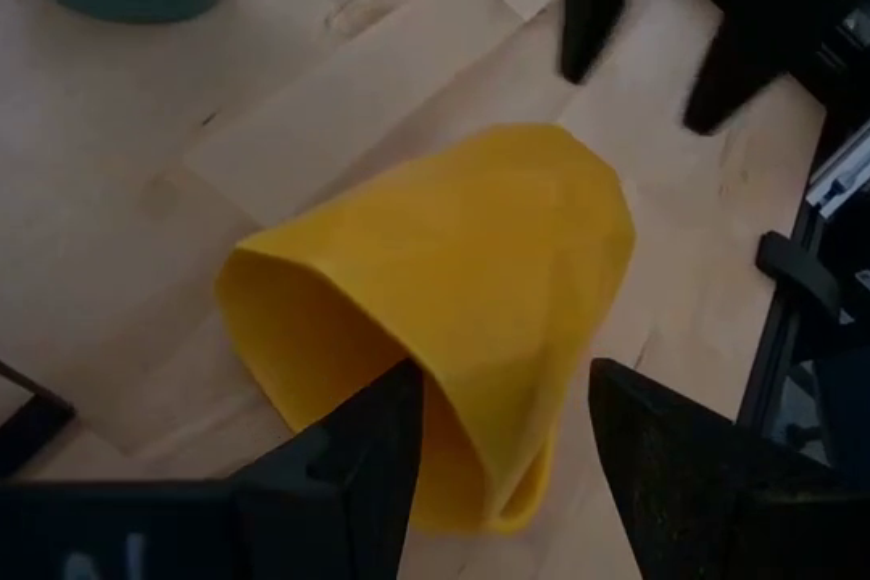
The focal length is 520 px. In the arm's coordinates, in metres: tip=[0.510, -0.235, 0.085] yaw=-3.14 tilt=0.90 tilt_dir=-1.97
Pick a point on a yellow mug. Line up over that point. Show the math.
Yellow mug: pixel (451, 268)
Spot straight below the gripper: (513, 386)
Offset right in the image ≈ -0.016 m
Offset up in the image ≈ 0.022 m
Image right, in the arm's axes = (cos(yaw), sin(yaw)) = (cos(-3.14), sin(-3.14)) = (-1.000, -0.002)
Image up, in the arm's axes = (-sin(yaw), cos(yaw)) = (0.002, -1.000)
Move = offset right × image right + offset up × image up = -0.016 × (-1.000, -0.002) + 0.022 × (0.002, -1.000) = (0.016, -0.022) m
Target = tip + move = (0.510, -0.235) + (0.016, -0.022) = (0.526, -0.257) m
Length of the move = √(0.016² + (-0.022)²) = 0.027 m
Lined up before the move (within 0.02 m)? 0.027 ≥ 0.02, so no
